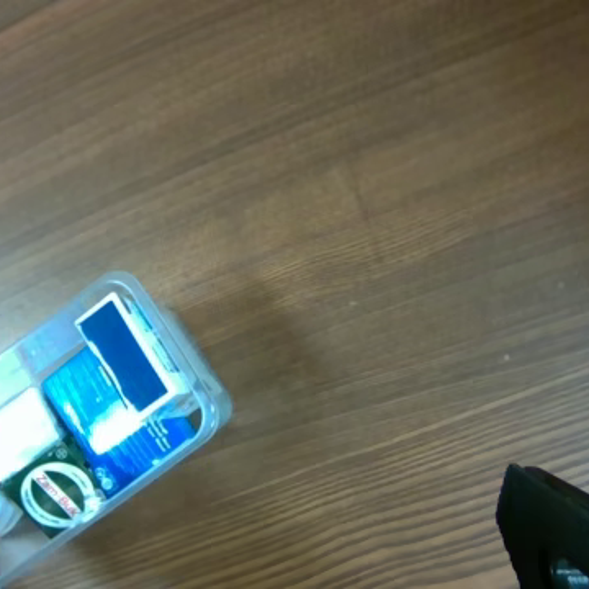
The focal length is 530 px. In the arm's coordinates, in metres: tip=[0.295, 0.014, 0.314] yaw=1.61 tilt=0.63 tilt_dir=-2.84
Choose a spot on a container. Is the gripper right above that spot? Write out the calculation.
Container: at (97, 401)
Going straight down, the gripper lands at: (338, 409)
Gap right in the image ≈ -0.182 m
Gap up in the image ≈ 0.005 m
Image right, in the arm's axes = (cos(yaw), sin(yaw)) = (cos(1.61), sin(1.61)) = (-0.039, 0.999)
Image up, in the arm's axes = (-sin(yaw), cos(yaw)) = (-0.999, -0.039)
Move = gap right × image right + gap up × image up = -0.182 × (-0.039, 0.999) + 0.005 × (-0.999, -0.039) = (0.002, -0.182) m
Target = tip + move = (0.295, 0.014) + (0.002, -0.182) = (0.297, -0.168) m
Length of the move = √(0.002² + (-0.182)²) = 0.182 m
Lined up (within 0.02 m)? 0.182 ≥ 0.02, so no
